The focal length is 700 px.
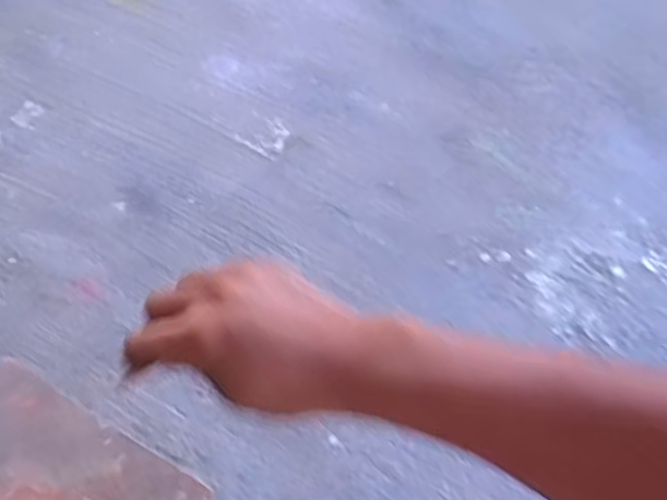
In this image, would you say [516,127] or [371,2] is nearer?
[516,127]

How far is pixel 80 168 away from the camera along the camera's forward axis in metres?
1.043

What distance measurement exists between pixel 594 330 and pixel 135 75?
83.4 cm

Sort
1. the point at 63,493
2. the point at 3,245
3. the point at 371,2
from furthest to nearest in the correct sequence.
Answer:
the point at 371,2 > the point at 3,245 > the point at 63,493

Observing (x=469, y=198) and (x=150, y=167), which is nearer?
(x=150, y=167)

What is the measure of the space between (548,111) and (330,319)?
1.089m

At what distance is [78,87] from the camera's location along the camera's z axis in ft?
3.740

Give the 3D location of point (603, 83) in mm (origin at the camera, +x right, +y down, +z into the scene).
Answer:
(502, -320, 1436)

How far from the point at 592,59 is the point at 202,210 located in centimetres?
86.5

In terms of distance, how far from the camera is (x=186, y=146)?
3.662ft

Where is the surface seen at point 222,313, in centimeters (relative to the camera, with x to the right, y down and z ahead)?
(-5.8, 3.3, 35.9)

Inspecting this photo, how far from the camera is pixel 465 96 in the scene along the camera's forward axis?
1313 mm

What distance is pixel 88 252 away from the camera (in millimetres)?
960

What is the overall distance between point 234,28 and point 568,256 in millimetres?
708

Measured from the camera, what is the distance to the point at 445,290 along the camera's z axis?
3.501ft

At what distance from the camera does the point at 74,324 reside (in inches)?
35.10

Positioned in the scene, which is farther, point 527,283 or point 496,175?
point 496,175

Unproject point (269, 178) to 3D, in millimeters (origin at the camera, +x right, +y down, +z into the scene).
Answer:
(-105, -114, 1111)

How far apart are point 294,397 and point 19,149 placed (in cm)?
85.1

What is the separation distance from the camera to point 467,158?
1226mm

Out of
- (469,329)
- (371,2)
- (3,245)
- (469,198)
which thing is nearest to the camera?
(3,245)

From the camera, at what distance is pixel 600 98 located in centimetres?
141.3

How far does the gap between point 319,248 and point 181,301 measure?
67.0 cm
